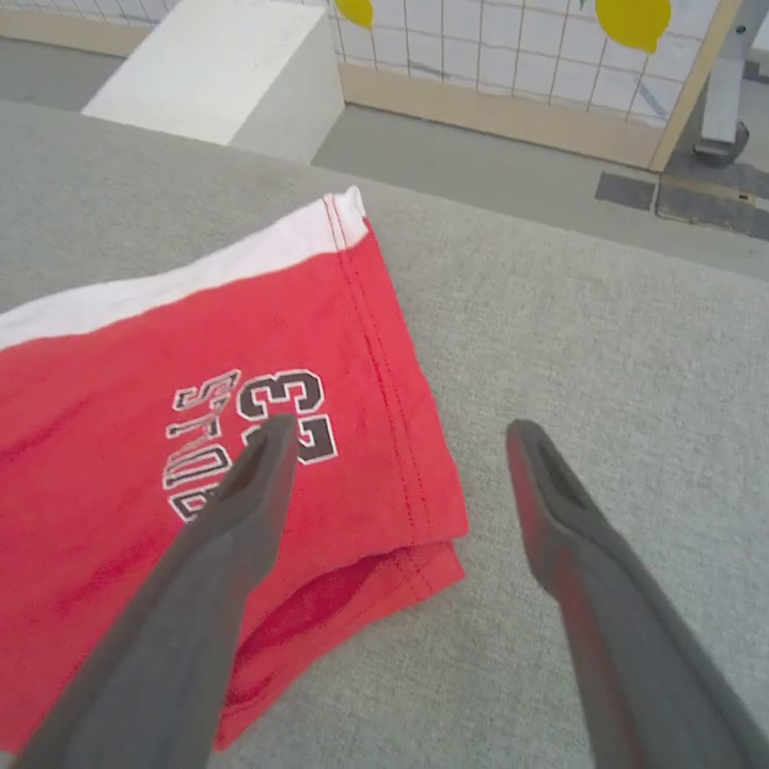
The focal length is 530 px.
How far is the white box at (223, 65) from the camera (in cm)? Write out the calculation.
Physical size: about 28.3 cm
Edges: (138, 46), (341, 92)
Apparent size = sqrt((341 - 138)^2 + (92 - 46)^2) = 208 px
Distance = focal length * physical size / apparent size = 530 * 28.3 / 208 = 72.1 cm
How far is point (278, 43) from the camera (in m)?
0.671
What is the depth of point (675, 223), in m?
0.661
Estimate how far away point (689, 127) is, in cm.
68.2
